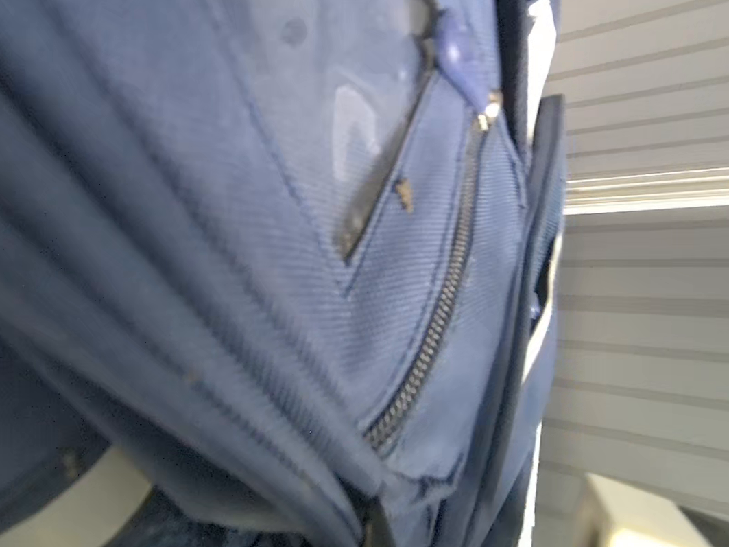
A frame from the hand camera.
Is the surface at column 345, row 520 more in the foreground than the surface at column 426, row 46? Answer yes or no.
Yes
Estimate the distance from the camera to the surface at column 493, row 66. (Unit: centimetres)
14.2cm
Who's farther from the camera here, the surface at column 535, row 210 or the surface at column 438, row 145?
The surface at column 535, row 210
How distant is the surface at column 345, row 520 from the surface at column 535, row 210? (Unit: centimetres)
11.9cm
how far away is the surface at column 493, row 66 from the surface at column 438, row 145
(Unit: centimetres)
4.8cm
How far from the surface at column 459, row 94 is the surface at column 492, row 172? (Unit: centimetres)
2.8cm
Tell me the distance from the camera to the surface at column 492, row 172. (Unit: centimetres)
14.1cm
